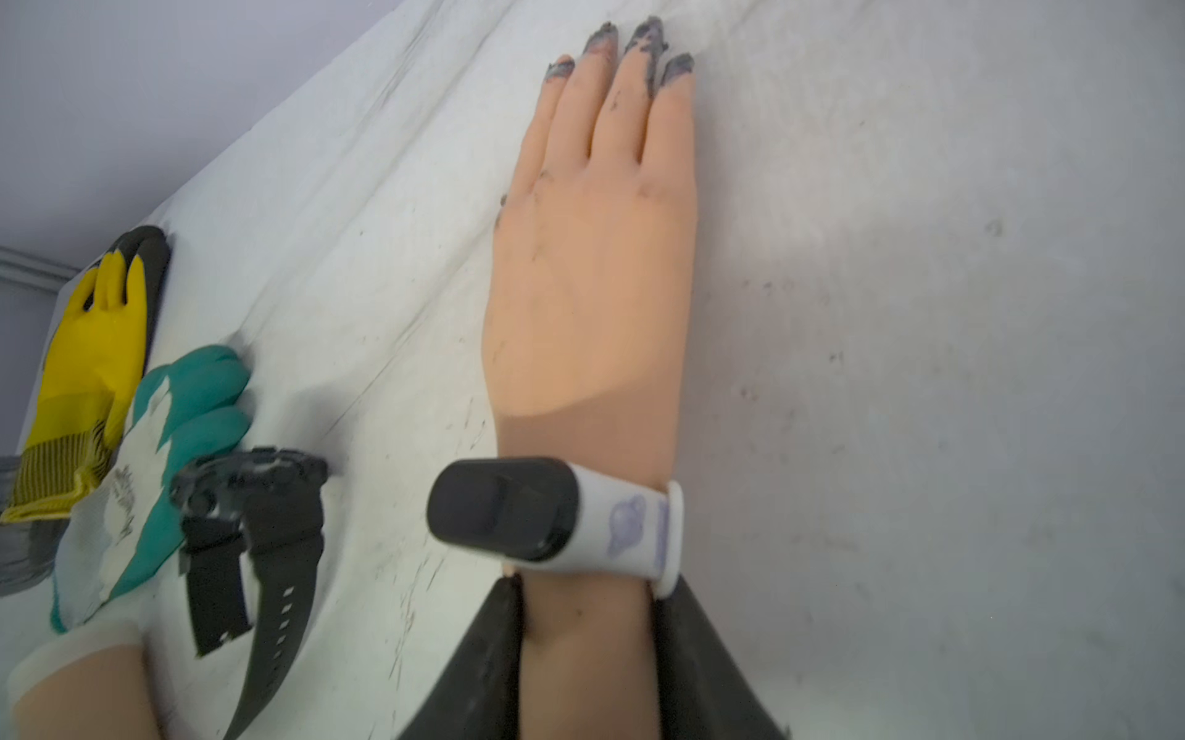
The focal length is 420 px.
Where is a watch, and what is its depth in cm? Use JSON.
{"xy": [537, 512], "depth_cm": 7.1}
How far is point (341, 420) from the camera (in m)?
0.212
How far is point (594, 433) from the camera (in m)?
0.093
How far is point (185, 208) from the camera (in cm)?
38.1
